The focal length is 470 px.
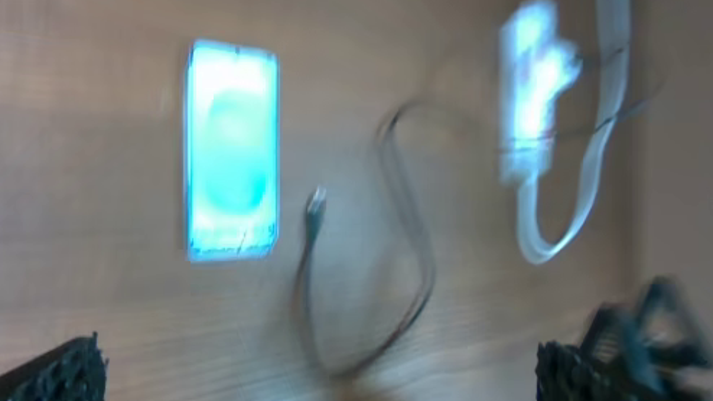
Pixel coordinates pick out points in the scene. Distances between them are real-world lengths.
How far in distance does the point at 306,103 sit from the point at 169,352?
0.717ft

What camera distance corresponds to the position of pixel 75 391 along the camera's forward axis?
0.082 m

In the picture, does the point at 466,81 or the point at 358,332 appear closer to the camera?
the point at 358,332

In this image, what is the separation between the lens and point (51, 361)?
0.076 m

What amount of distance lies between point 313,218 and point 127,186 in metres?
0.152

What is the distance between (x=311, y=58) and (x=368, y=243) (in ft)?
0.566

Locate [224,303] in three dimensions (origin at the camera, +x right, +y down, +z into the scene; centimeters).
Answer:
(-9.9, 7.7, 34.4)

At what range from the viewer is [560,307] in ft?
2.211

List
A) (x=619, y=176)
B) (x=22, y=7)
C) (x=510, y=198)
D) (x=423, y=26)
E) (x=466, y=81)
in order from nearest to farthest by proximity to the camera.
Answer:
(x=22, y=7)
(x=423, y=26)
(x=466, y=81)
(x=510, y=198)
(x=619, y=176)

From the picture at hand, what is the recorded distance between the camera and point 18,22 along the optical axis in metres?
0.256

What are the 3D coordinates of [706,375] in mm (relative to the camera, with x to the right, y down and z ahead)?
(558, 280, 773)

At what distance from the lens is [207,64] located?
12.81 inches

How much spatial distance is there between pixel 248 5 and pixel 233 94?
7.4cm

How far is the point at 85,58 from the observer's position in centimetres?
28.0

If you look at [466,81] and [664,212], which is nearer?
[466,81]

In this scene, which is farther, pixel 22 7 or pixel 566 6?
pixel 566 6

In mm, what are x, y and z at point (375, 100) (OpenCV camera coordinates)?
(18, -94, 438)

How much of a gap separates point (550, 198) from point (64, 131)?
0.582 meters

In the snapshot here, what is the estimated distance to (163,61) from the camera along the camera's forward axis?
311 millimetres

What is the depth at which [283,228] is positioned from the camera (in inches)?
14.79

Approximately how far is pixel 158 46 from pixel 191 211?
114 millimetres

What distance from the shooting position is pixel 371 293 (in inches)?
17.30

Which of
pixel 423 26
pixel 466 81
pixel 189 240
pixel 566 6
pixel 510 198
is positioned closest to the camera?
pixel 189 240
